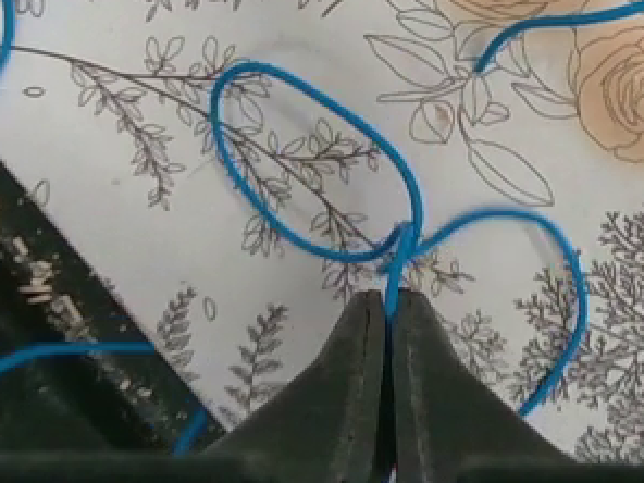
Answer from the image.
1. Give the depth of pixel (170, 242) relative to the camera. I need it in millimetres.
185 mm
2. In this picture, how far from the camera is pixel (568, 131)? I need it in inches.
6.5 in
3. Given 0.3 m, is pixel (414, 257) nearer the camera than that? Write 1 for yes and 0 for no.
1
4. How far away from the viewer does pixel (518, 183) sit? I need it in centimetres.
17.0 cm
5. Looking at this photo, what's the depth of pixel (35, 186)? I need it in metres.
0.185 m
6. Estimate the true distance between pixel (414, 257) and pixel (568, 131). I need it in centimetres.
4.1 cm
